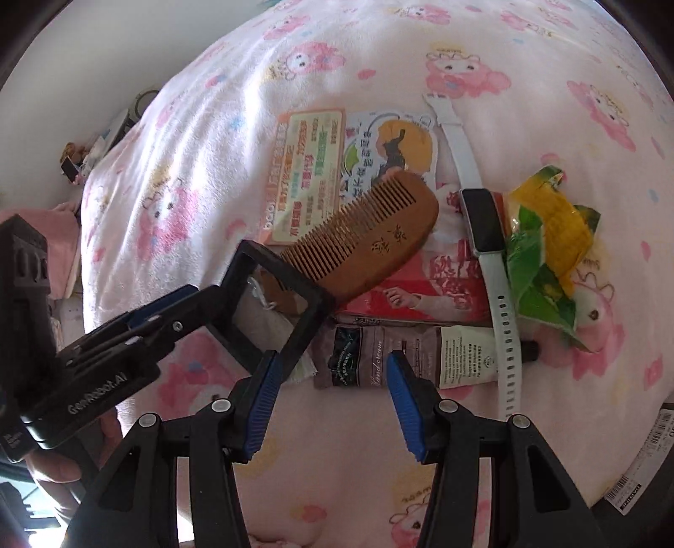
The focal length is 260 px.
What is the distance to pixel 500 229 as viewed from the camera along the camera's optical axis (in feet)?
0.425

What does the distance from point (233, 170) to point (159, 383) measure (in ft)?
0.579

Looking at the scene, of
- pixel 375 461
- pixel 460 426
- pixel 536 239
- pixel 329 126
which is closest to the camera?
pixel 460 426

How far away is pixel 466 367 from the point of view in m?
0.130

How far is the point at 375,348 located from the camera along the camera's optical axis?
5.84 inches

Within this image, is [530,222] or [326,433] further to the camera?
[326,433]

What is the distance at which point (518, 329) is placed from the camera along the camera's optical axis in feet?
0.424

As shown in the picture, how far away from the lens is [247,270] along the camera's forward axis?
0.532ft

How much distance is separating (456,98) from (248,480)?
1.065ft

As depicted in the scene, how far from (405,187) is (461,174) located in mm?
41

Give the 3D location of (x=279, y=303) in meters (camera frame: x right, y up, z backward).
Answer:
(-0.034, -0.010, -0.160)

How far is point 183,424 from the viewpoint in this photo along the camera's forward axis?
65 millimetres

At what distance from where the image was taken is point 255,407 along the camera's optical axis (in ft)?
0.246

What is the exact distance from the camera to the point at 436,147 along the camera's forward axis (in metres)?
0.146

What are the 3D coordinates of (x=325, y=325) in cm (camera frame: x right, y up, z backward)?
(-0.5, -2.4, -16.0)

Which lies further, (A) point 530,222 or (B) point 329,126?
(B) point 329,126

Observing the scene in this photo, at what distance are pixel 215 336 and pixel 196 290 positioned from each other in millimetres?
40

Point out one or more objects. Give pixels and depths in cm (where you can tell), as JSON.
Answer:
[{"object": "pink fleece blanket", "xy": [379, 485], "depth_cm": 12.8}, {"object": "white rubbery watch", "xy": [485, 228], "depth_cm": 13.3}, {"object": "barcode label", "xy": [645, 476]}, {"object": "wooden comb", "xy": [371, 236], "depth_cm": 14.8}, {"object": "soft crinkled hand cream tube", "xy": [423, 345], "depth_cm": 14.0}]
